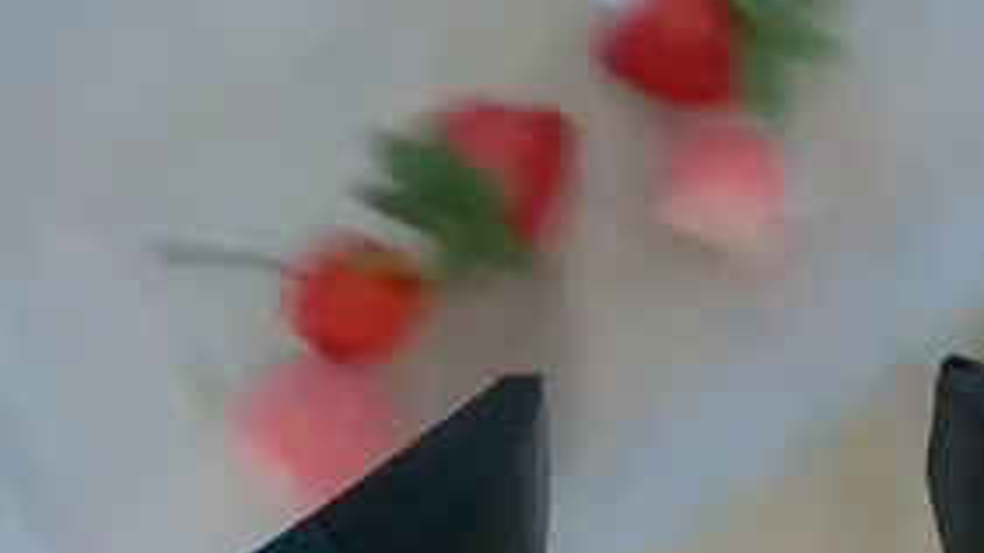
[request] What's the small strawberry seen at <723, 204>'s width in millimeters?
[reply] Around 26 millimetres.
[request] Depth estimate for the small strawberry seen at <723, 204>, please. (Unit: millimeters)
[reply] Around 220 millimetres.
